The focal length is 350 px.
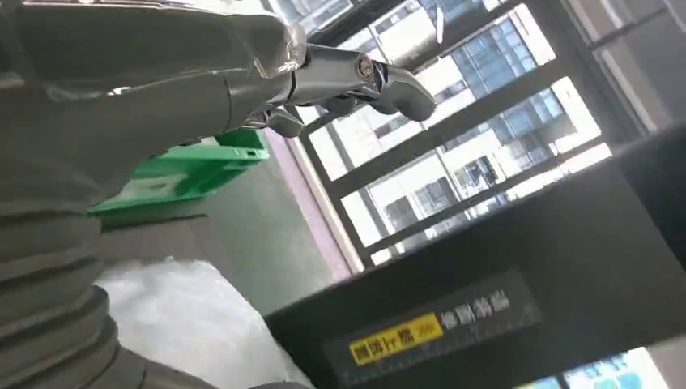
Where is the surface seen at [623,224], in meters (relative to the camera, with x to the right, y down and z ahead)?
(0.217, 0.023, 0.261)

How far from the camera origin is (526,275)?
0.284 meters

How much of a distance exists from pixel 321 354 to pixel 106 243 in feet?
0.739

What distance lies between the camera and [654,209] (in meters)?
0.254

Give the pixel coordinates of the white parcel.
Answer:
(185, 323)

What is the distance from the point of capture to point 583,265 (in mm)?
270

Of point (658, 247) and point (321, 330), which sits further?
point (321, 330)

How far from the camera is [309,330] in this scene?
35.3 cm

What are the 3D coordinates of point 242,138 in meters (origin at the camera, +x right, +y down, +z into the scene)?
(-0.148, -0.083, 0.515)

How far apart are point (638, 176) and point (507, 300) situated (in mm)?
139

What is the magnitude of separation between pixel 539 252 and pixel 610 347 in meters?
0.088

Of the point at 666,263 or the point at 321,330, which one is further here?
the point at 321,330

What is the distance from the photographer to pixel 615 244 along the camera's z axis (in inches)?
10.33

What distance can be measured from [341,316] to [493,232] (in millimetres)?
164

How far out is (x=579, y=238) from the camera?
271 millimetres

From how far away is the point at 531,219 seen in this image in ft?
0.929

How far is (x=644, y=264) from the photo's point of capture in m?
0.256
